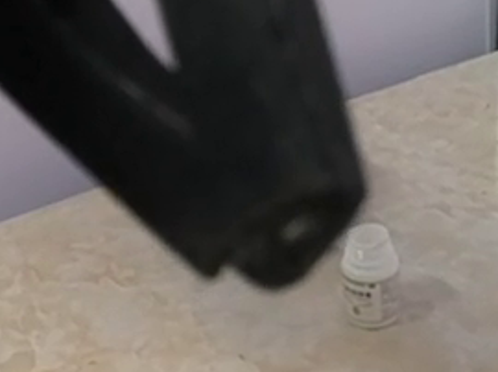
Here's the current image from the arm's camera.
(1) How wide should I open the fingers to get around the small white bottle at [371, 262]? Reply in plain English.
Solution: I'd estimate 1.2 in.
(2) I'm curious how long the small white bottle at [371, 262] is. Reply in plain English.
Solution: Roughly 2.5 in.
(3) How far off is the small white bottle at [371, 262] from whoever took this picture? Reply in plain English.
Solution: I'd estimate 21.1 in.
